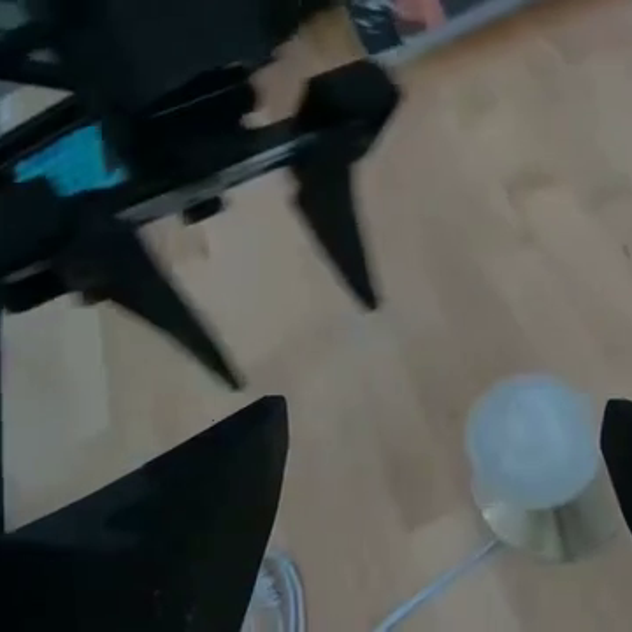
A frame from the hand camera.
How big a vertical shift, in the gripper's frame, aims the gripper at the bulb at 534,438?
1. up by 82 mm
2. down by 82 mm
2

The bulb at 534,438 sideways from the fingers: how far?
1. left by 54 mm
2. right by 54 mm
2

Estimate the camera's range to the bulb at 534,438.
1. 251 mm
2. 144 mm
1

